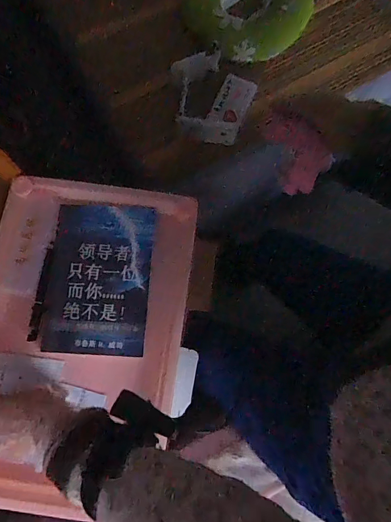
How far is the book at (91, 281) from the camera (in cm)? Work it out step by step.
Endpoints: (98, 204), (98, 355)
Real size ≈ 21.0 cm
Size in pixels = 355 − 204 = 151 px
Focal length ≈ 360 px
Depth = focal length × real size / size in pixels = 360 × 21.0 / 151 = 50.1 cm
